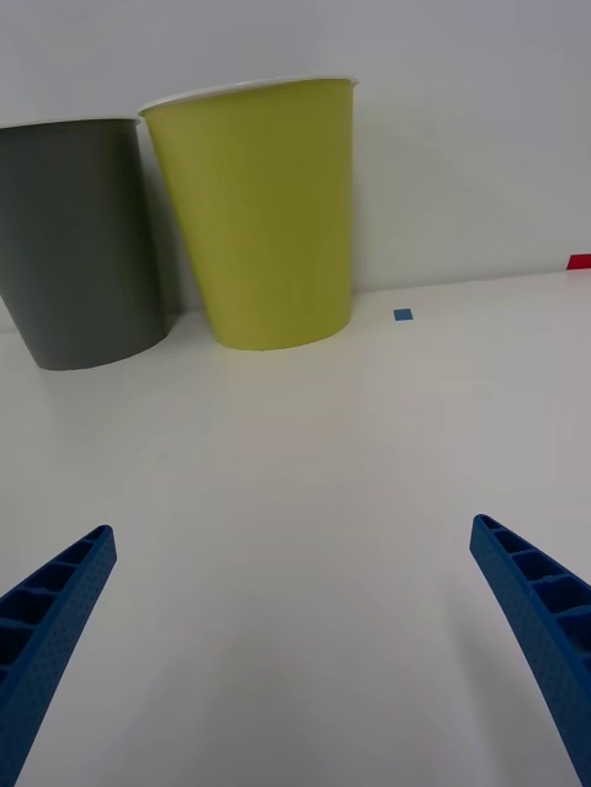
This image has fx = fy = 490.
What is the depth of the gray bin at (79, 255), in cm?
45.4
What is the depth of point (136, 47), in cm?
51.1
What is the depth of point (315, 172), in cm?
41.7
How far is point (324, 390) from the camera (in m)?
0.396
